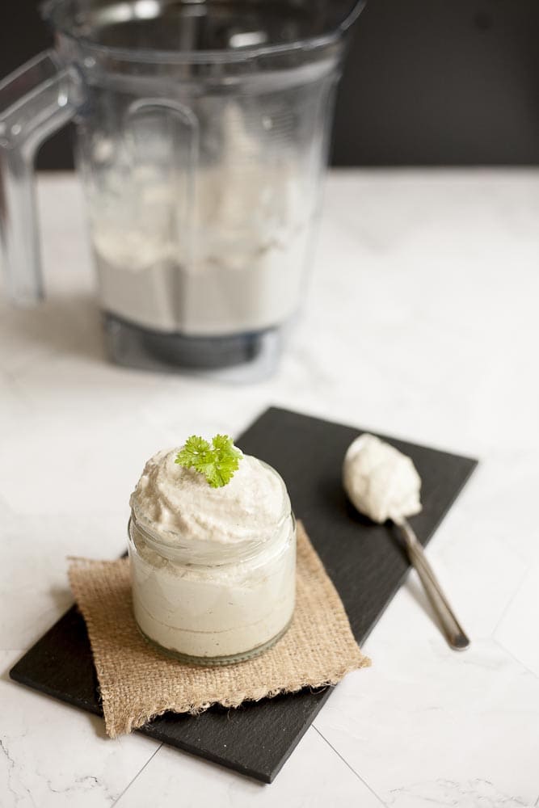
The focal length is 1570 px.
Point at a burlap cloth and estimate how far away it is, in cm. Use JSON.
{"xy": [208, 686], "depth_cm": 64.2}
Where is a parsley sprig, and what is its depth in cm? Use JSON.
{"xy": [211, 458], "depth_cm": 63.3}
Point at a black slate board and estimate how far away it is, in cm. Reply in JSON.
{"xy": [343, 560], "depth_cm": 72.1}
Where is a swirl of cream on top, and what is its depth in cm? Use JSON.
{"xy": [207, 503], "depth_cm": 62.6}
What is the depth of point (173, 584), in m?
0.63
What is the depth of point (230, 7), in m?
0.90
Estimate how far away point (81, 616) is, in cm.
68.5
